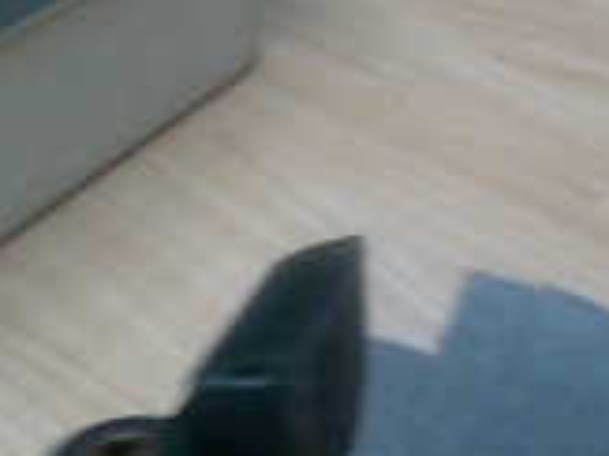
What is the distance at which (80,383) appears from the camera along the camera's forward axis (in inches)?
10.60

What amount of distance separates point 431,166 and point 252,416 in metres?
0.25

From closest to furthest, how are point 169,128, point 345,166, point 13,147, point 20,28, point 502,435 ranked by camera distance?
point 502,435, point 20,28, point 13,147, point 345,166, point 169,128

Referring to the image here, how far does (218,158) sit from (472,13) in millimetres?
139

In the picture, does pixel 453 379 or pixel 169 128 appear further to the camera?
pixel 169 128

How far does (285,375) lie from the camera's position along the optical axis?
71 millimetres

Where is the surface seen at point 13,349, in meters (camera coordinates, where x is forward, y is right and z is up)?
(0.282, -0.089, -0.039)

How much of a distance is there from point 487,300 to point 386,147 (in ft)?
0.29

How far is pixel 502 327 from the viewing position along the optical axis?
245 millimetres

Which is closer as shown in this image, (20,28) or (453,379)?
(453,379)

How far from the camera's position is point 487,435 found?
0.720 ft

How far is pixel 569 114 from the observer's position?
31.8cm

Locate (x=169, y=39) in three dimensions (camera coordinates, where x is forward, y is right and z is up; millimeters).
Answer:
(321, -47, 69)

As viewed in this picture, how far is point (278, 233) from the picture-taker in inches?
11.73

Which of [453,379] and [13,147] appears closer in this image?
[453,379]

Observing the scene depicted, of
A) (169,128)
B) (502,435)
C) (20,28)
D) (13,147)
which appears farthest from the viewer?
(169,128)

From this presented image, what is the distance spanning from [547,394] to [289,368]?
172mm

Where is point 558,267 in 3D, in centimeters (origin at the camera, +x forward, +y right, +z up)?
(26.7, 8.6, -1.3)

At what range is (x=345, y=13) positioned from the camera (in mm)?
386

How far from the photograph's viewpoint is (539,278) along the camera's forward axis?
266 millimetres

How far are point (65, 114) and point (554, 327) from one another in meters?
0.18

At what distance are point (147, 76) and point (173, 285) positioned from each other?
0.08 metres

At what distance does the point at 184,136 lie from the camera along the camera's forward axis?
342 millimetres
